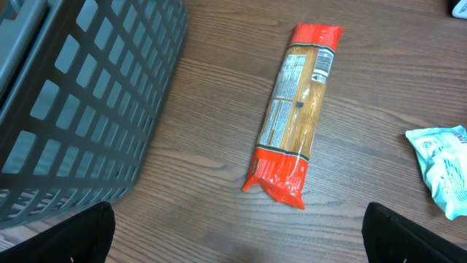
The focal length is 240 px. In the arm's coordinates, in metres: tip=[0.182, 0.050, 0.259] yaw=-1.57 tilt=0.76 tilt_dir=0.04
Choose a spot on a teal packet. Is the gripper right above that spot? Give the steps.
Teal packet: at (438, 142)
Where the gripper would land: (240, 208)
Error right in the image ≈ 0.270 m
Error up in the image ≈ 0.086 m
Image right, in the arm's axes = (cos(yaw), sin(yaw)) = (cos(-1.57), sin(-1.57)) = (0.001, -1.000)
Image up, in the arm's axes = (-sin(yaw), cos(yaw)) = (1.000, 0.001)
Move = error right × image right + error up × image up = 0.270 × (0.001, -1.000) + 0.086 × (1.000, 0.001) = (0.086, -0.270) m
Goal = tip + move = (0.182, 0.050) + (0.086, -0.270) = (0.268, -0.220) m
Distance to move = √(0.086² + (-0.270)²) = 0.283 m
Lined up (within 0.02 m)? 0.283 ≥ 0.02, so no
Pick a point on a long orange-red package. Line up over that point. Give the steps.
Long orange-red package: at (281, 155)
Where the gripper would land: (240, 208)
Error right in the image ≈ 0.056 m
Error up in the image ≈ 0.070 m
Image right, in the arm's axes = (cos(yaw), sin(yaw)) = (cos(-1.57), sin(-1.57)) = (0.001, -1.000)
Image up, in the arm's axes = (-sin(yaw), cos(yaw)) = (1.000, 0.001)
Move = error right × image right + error up × image up = 0.056 × (0.001, -1.000) + 0.070 × (1.000, 0.001) = (0.070, -0.056) m
Goal = tip + move = (0.182, 0.050) + (0.070, -0.056) = (0.252, -0.006) m
Distance to move = √(0.070² + (-0.056)²) = 0.090 m
Already lined up (within 0.02 m)? 0.090 ≥ 0.02, so no
